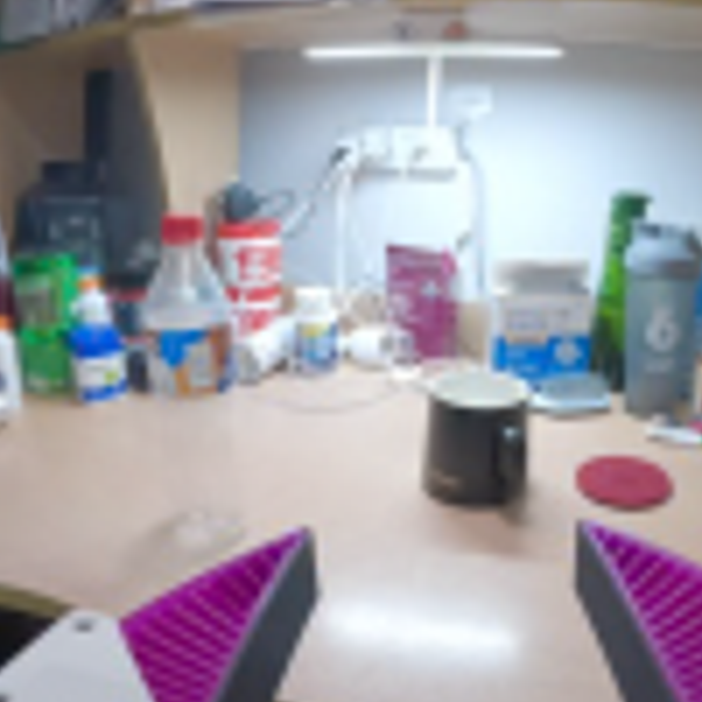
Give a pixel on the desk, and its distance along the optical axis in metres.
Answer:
(445, 635), 0.371 metres

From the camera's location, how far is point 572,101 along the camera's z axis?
86.0cm

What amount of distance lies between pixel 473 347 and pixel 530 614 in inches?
21.68

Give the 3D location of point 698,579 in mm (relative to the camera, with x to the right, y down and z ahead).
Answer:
(67, 48, 102)

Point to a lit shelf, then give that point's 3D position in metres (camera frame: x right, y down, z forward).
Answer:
[466,17], at (0.120, -0.370, 0.602)

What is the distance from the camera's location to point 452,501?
52.6 centimetres

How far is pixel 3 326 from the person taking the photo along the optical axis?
69.0 cm

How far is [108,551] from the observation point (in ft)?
1.470

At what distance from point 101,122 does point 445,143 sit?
691 millimetres

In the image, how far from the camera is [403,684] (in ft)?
1.085

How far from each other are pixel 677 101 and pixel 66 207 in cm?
97.6

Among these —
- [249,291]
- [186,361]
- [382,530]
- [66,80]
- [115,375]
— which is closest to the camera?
[186,361]

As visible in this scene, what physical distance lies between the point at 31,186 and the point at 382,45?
71.4 centimetres

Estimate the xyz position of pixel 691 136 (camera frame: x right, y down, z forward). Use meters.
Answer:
(0.522, -0.328, 0.804)

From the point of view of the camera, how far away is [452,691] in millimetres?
322

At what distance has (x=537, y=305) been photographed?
72.1 cm

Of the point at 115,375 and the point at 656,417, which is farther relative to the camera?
the point at 115,375

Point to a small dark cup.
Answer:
(480, 445)

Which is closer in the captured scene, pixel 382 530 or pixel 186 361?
pixel 186 361

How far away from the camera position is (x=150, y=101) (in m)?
0.759
